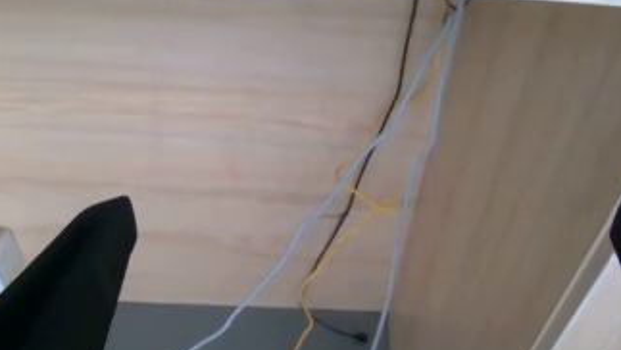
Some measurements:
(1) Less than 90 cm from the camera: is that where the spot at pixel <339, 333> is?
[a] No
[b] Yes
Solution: a
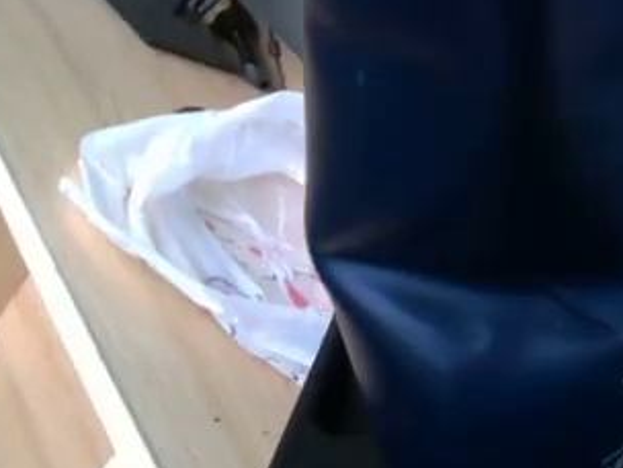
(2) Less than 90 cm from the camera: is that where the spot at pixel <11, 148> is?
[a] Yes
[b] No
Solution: a
